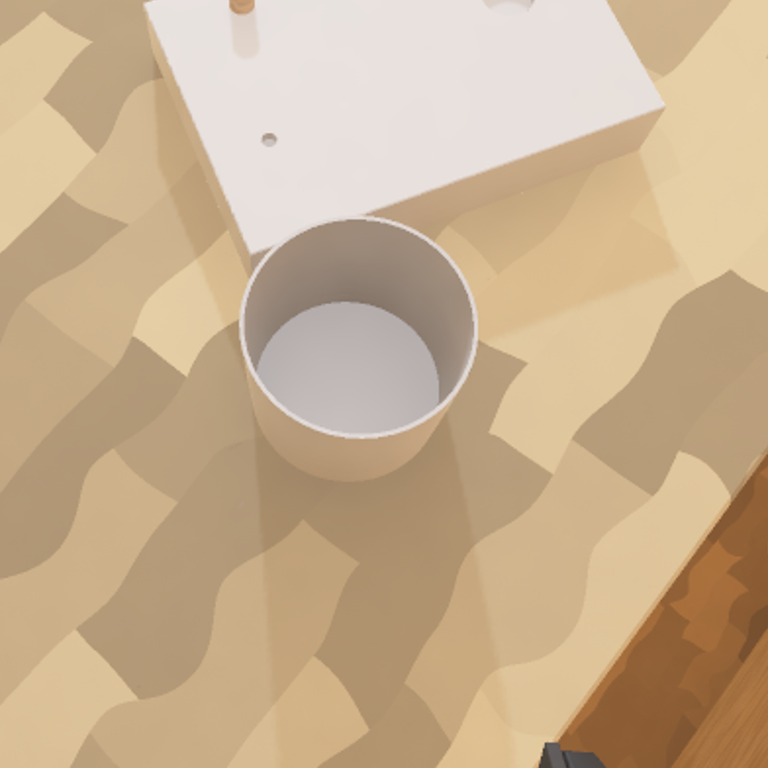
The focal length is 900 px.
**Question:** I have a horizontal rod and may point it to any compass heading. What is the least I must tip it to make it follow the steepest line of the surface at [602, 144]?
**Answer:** 90 deg

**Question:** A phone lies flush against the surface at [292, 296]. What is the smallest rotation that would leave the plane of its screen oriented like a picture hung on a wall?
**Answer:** 1 deg

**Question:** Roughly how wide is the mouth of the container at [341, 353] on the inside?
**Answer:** 0.068 m

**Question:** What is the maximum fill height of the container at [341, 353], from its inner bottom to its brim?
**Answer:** 0.057 m

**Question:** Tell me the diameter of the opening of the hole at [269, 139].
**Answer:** 0.006 m

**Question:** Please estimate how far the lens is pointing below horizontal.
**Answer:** 70 deg

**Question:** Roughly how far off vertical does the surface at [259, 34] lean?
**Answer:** 90 deg

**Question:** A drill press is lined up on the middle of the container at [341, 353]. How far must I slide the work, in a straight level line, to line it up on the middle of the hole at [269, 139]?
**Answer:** 0.087 m

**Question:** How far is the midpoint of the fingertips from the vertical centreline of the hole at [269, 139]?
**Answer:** 0.198 m

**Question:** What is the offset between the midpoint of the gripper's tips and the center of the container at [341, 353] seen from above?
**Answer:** 0.119 m

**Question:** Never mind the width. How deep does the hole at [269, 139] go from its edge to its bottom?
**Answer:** 0.004 m

